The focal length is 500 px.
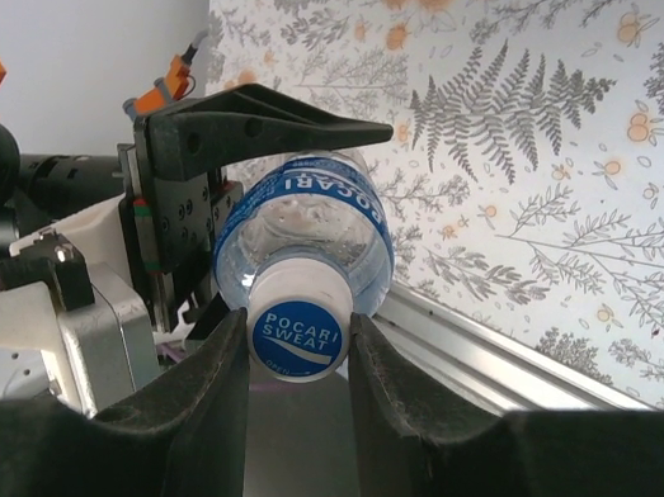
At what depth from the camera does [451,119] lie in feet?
1.333

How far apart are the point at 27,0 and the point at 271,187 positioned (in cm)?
58.7

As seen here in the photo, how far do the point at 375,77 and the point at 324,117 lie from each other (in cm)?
23.0

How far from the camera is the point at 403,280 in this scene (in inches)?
18.24

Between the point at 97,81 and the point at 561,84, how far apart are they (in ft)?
1.860

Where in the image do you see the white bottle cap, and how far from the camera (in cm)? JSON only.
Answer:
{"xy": [297, 327], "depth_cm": 13.3}

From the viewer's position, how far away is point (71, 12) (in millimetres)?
604

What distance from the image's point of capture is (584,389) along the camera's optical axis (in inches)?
13.91

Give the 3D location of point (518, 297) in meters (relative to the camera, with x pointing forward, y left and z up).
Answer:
(0.381, -0.140, -0.037)

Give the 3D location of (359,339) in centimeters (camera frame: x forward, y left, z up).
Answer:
(12.3, -0.7, -2.2)

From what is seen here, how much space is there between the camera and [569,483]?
0.107 feet

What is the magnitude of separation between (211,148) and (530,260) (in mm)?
270

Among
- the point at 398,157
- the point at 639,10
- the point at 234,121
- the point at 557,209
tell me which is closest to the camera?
the point at 234,121

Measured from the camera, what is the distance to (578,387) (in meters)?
0.356

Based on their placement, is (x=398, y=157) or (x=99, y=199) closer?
(x=99, y=199)

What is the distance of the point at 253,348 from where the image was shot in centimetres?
13.4

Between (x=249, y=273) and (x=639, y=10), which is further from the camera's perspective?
(x=639, y=10)

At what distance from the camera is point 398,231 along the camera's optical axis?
18.17 inches
